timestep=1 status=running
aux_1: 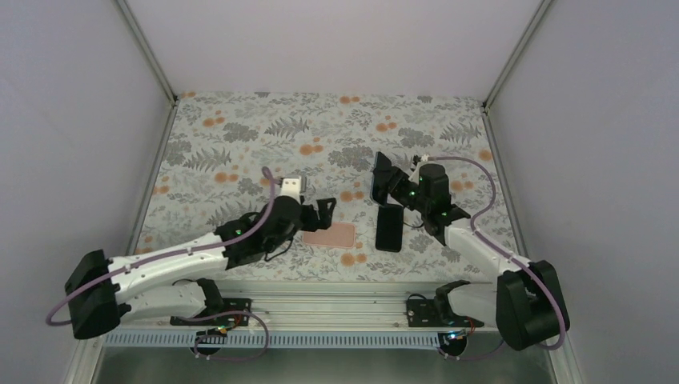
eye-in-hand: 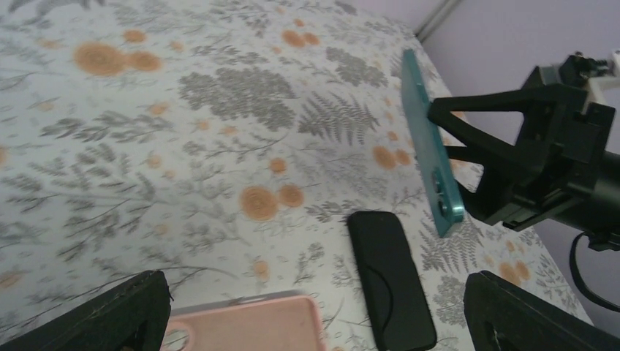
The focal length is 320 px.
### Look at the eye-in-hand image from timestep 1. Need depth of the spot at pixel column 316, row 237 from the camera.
0.337m.

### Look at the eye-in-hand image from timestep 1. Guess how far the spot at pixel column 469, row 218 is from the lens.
0.482m.

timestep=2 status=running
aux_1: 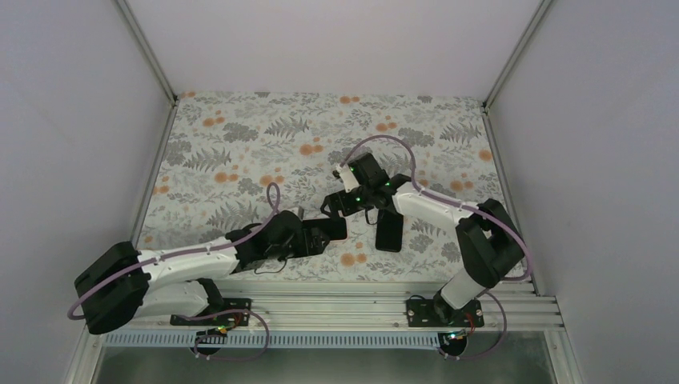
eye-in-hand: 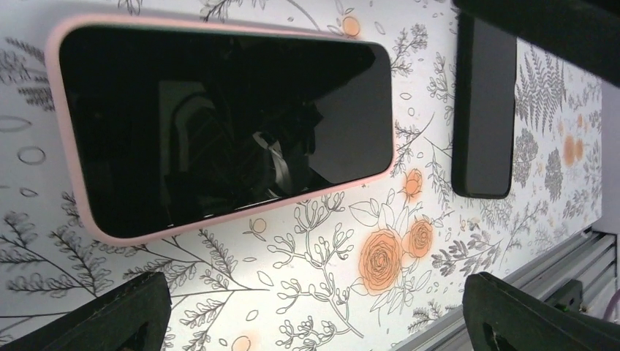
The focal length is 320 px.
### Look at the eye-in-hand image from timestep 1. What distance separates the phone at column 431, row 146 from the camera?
0.226m.

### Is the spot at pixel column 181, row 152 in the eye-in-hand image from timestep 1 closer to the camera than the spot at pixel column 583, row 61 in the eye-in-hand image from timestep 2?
No.

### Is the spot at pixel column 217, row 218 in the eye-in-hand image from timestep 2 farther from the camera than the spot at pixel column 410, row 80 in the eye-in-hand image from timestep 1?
No.

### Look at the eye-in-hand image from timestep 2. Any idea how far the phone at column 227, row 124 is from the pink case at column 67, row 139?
0.051m.

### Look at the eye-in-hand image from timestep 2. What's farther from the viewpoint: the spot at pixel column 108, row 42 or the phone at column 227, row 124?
The phone at column 227, row 124.

